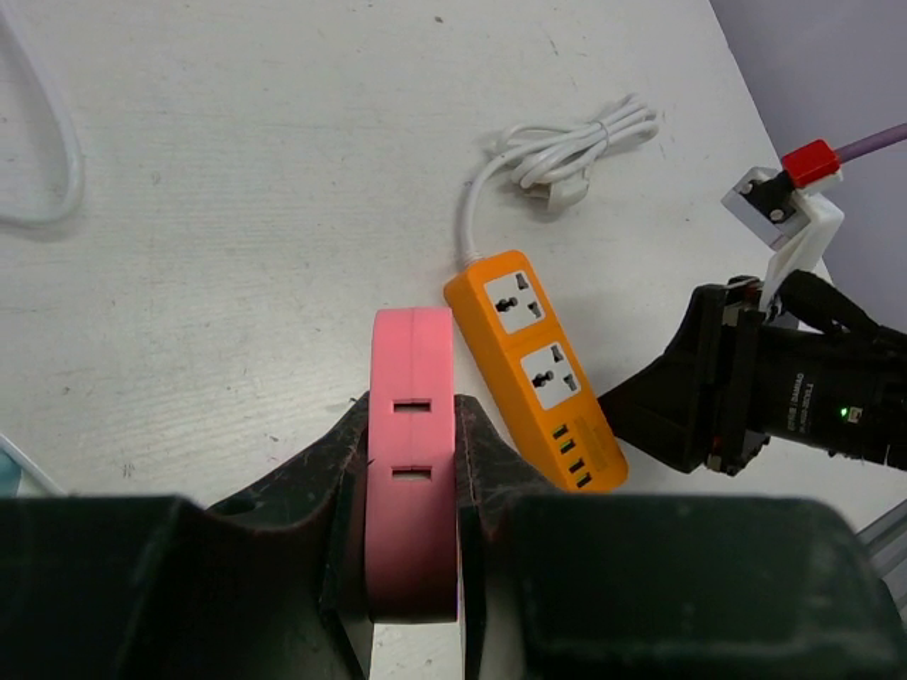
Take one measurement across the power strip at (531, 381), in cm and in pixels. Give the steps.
True span ~ 5.6 cm
Opposite edges: (495, 399), (575, 360)
Span in pixels = sqrt((575 - 495)**2 + (399 - 360)**2) = 89 px
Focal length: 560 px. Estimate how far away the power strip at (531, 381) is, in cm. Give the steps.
Distance from the camera = focal length * true span / span in pixels = 560 * 5.6 / 89 = 35.2 cm
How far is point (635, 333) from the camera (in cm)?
42.2
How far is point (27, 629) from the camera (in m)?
0.029
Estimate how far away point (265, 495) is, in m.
0.080
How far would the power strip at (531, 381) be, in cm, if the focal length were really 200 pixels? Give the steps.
Distance from the camera = focal length * true span / span in pixels = 200 * 5.6 / 89 = 12.6 cm
